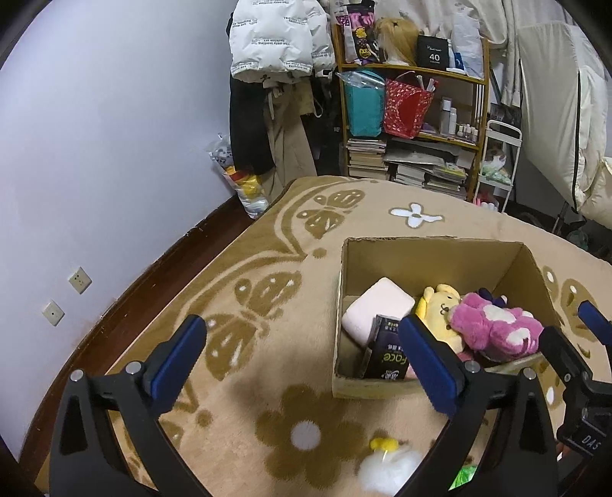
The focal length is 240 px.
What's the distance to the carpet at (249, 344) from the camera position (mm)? The camera is separated from the carpet at (249, 344) by 279 mm.
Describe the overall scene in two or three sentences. A robot's or hand-held device's dark grippers reach over a tan, patterned fabric surface, where an open cardboard box holds soft toys and a dark packet. Behind it, clothes hang beside a shelf crowded with bags, bottles and stacks of paper or books. A plain pale wall with two outlet-like plates runs along the left side.
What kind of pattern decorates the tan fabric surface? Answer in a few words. Brown flowers and butterfly-like shapes
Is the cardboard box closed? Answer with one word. No
